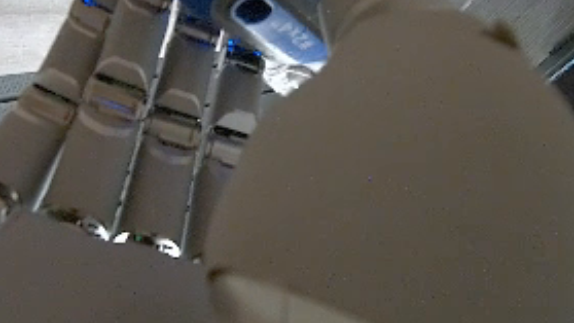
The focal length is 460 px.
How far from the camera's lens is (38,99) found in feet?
0.307

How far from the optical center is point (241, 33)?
0.373 ft

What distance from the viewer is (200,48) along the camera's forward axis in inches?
4.63

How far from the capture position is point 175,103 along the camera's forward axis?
11.1cm

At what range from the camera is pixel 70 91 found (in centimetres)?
9.8

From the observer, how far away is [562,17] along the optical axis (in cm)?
172.4

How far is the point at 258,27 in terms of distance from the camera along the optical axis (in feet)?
0.366

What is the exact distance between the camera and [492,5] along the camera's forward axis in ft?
6.004

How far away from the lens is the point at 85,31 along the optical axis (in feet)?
0.345

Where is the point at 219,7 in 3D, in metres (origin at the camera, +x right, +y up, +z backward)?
(-0.016, 0.033, -0.104)
